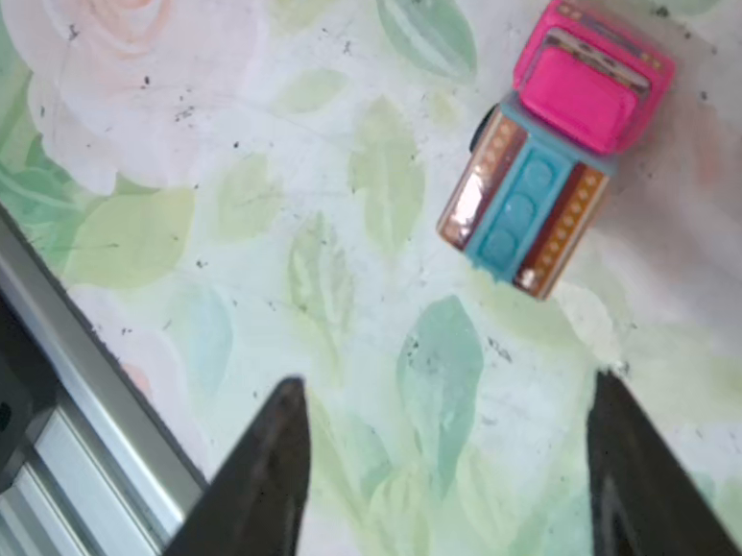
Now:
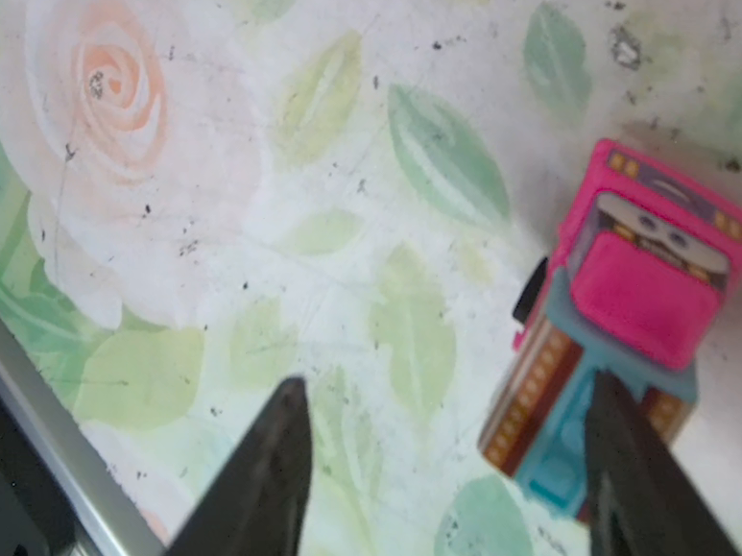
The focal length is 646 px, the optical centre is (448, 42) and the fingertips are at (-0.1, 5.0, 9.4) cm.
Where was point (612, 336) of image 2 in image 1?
[550, 125]
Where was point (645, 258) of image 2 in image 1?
[581, 68]
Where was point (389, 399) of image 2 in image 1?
[362, 238]
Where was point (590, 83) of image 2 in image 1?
out of view
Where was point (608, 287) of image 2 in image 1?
[549, 91]
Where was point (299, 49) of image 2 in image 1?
out of view
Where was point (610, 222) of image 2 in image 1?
[556, 42]
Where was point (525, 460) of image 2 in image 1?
[473, 235]
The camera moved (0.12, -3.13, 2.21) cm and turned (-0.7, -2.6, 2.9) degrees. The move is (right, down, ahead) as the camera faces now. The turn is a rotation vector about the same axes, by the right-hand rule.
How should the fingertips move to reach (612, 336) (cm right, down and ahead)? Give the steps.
Match in image 1: (550, 125)
Lens distortion: small
Without the rotation = (550, 125) rotated by (0.7, 2.6, -2.9) degrees = (584, 112)
Shift in y = 112 - 336 = -224 px
Pixels from centre = 112 - 42 = 70 px
Depth = (focal length × move down - pixels from centre × move ahead) / shift = (646 × (-3.13) - 70 × 2.21) / (-224) = (-2021.98 - 154.7) / (-224) = -2176.68 / (-224) = 9.7 cm
Right of the camera ≈ 2.5 cm
Down from the camera ≈ 4.1 cm
From the fingertips = (right, down, depth) - fingertips = (2.5, 4.1, 9.7) - (-0.1, 5.0, 9.4) = (2.6, -0.9, 0.3) cm
If I closed now, would that point be between the fingertips? maybe
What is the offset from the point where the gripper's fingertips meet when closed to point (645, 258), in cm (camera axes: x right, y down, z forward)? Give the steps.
Match in image 1: (581, 68)
Lens distortion: small
Without the rotation = (581, 68) rotated by (0.7, 2.6, -2.9) degrees = (613, 53)
Shift in y = 53 - 258 = -205 px
Pixels from centre = 53 - 42 = 11 px
Depth = (focal length × move down - pixels from centre × move ahead) / shift = (646 × (-3.13) - 11 × 2.21) / (-205) = (-2021.98 - 24.31) / (-205) = -2046.29 / (-205) = 10.0 cm
Right of the camera ≈ 3.0 cm
Down from the camera ≈ 3.1 cm
From the fingertips = (right, down, depth) - fingertips = (3.0, 3.1, 10.0) - (-0.1, 5.0, 9.4) = (3.1, -1.9, 0.6) cm
If I closed now, would that point be between the fingertips? maybe
